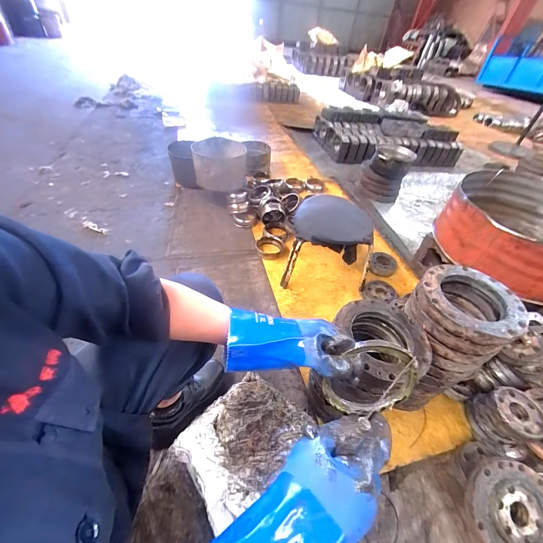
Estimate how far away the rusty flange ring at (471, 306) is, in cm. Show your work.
Edges: (427, 269), (515, 339)
True span: about 24.3 cm
Span in pixels = sqrt((515 - 427)^2 + (339 - 269)^2) = 112 px
Focal length: about 260 px
Depth = focal length * true span / span in pixels = 260 * 24.3 / 112 = 56.4 cm
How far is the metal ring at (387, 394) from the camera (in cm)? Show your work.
Edges: (320, 382), (417, 382)
True span: about 15.9 cm
Span in pixels = 417 - 320 = 97 px
Depth = focal length * true span / span in pixels = 260 * 15.9 / 97 = 42.6 cm
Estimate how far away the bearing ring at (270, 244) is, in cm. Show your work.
Edges: (255, 245), (285, 246)
True span: about 14.3 cm
Span in pixels = sqrt((285 - 255)^2 + (246 - 245)^2) = 30 px
Depth = focal length * true span / span in pixels = 260 * 14.3 / 30 = 123.9 cm
